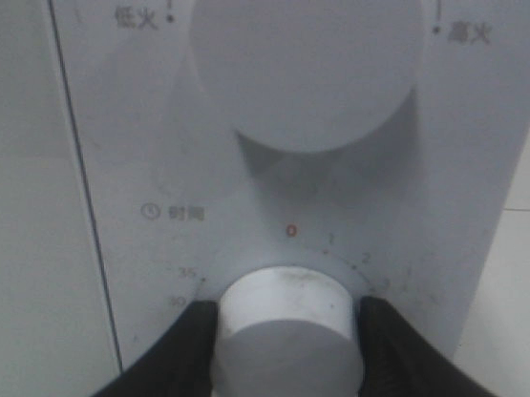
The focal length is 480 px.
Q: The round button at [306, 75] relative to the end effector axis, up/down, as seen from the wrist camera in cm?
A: up 6.5
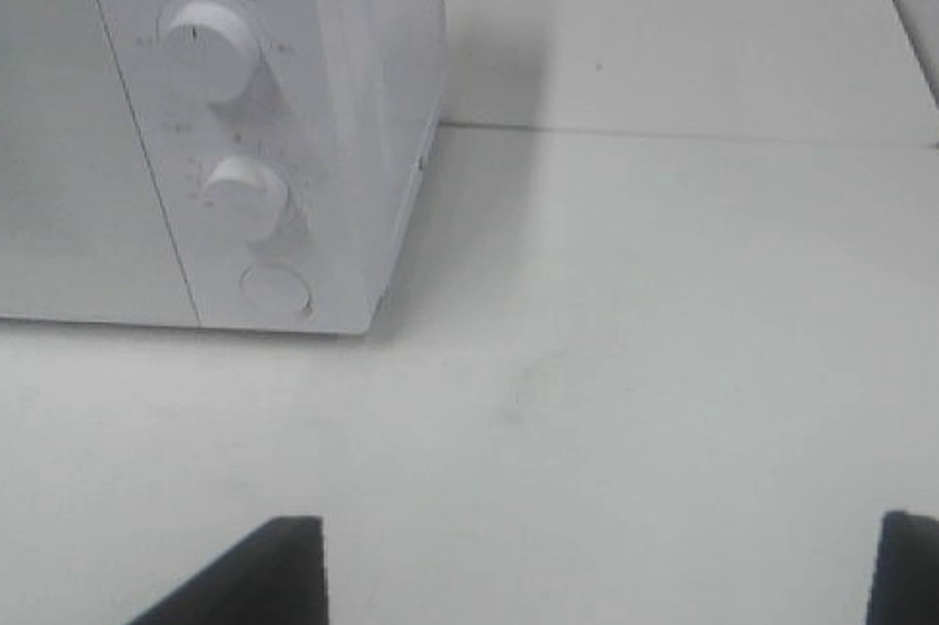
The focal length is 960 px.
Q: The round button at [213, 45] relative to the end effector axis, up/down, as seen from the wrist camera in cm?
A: up 4.1
